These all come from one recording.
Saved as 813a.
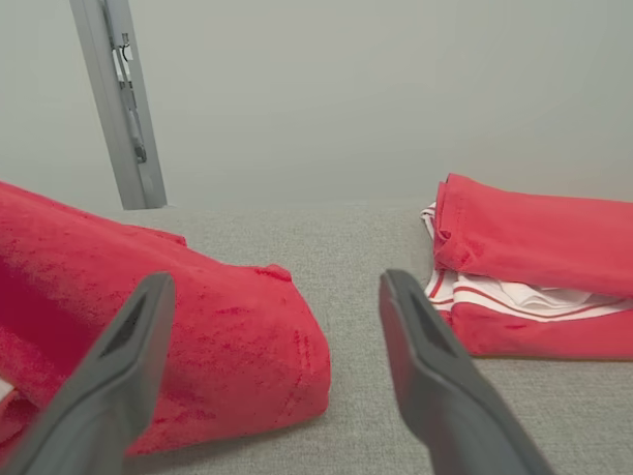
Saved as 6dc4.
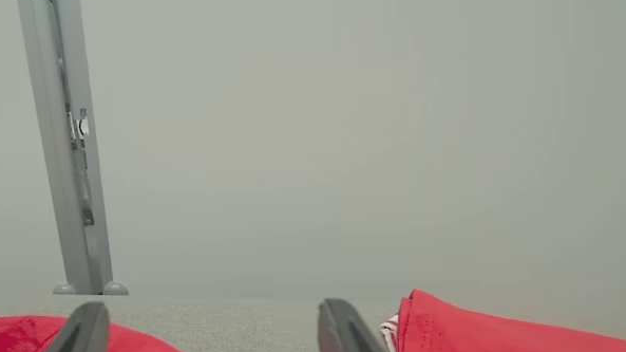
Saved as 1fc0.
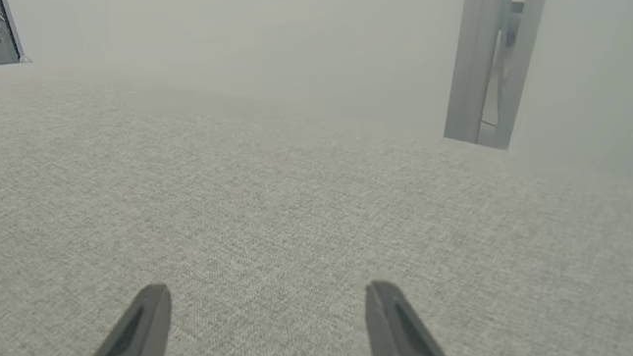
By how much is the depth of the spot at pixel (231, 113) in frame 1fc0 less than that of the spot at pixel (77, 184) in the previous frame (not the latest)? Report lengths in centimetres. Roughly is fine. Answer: 38 cm
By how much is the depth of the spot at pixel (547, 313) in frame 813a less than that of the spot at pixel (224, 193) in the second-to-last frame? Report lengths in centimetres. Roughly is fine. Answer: 42 cm
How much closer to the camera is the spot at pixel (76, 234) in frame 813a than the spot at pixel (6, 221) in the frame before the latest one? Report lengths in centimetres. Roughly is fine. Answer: 53 cm
